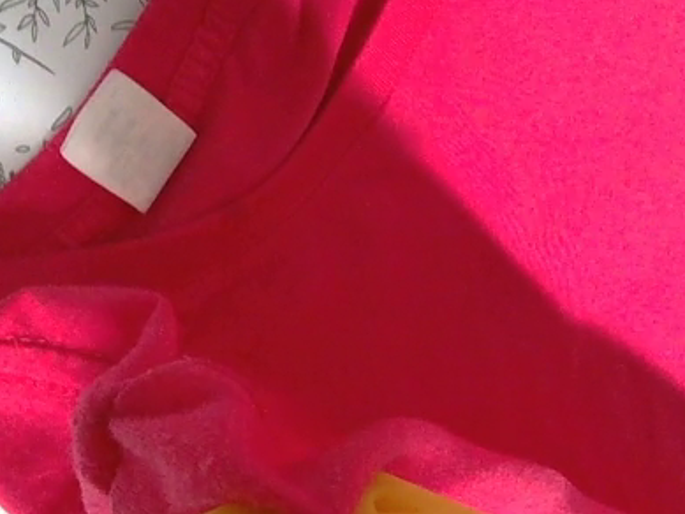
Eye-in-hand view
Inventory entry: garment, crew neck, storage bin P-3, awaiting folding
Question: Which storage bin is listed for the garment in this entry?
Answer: P-3

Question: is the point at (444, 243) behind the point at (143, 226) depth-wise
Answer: Yep

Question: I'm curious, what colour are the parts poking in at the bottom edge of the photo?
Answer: Yellow

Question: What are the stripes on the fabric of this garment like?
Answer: It has no stripes; it's plain.

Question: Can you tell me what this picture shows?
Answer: It shows a close-up of a bright pinkish-red garment, partly in shadow, with a pale tag at its neckline, a white surface with a leafy pattern in one corner and yellow parts at the bottom edge.

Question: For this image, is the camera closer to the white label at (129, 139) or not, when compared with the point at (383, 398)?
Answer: Yep

